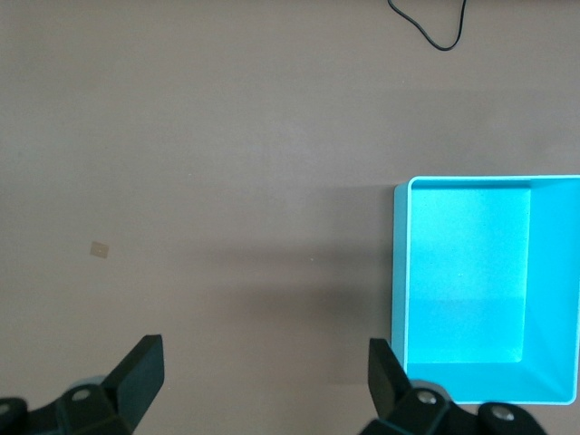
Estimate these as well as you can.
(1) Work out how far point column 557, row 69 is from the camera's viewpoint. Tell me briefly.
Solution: Estimated at 550 mm.
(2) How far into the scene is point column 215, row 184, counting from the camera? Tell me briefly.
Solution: Roughly 570 mm.
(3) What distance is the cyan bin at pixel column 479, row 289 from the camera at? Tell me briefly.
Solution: It's about 574 mm away.
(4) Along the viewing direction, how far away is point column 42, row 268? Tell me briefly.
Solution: Around 585 mm.
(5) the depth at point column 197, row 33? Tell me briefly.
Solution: Looks like 553 mm.
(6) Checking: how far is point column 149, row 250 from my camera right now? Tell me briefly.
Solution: Depth: 580 mm.
